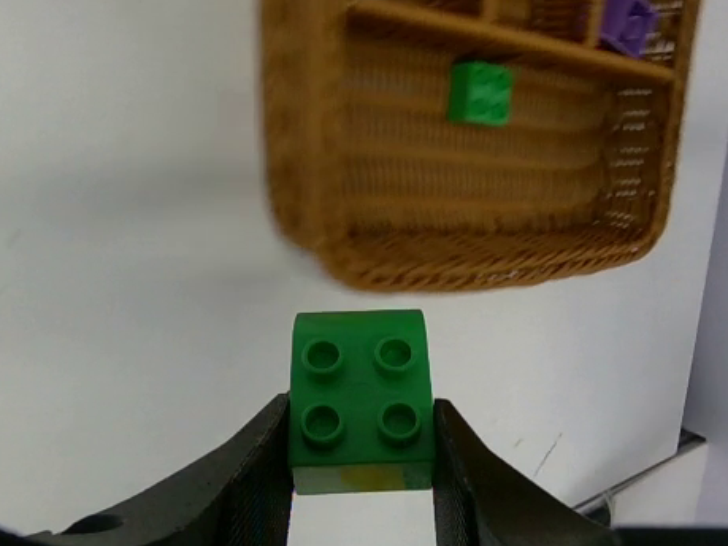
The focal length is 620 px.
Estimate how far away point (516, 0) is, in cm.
37.9
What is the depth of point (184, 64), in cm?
28.1
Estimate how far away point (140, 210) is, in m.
0.285
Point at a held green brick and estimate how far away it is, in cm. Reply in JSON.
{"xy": [360, 402], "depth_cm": 13.8}
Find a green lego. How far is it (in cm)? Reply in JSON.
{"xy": [481, 91], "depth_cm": 35.5}
